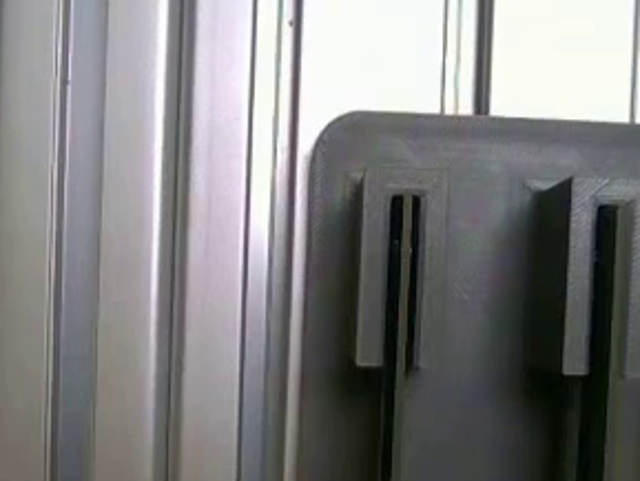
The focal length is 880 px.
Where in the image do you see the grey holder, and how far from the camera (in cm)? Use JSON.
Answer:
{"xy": [490, 468], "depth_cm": 17.1}

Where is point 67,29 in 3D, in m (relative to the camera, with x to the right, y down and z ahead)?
(-0.053, -0.043, 0.187)

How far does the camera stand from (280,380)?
0.588 ft

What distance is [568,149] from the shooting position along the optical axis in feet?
0.584

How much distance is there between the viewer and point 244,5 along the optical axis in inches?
7.37

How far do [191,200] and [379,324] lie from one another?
0.170 feet

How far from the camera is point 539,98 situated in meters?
0.186

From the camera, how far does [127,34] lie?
18.6 cm

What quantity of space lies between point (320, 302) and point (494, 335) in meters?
0.036

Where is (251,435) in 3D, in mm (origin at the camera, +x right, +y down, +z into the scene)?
(-14, 41, 178)

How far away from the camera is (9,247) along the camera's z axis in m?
0.182

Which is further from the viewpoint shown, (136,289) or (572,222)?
(136,289)

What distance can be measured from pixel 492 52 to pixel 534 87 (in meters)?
0.011

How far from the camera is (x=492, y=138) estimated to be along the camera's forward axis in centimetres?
17.8

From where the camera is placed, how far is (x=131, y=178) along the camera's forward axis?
0.183 m

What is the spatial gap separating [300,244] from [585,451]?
0.227 ft

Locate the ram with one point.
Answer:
(393, 451)

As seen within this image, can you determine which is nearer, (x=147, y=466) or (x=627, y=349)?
(x=627, y=349)
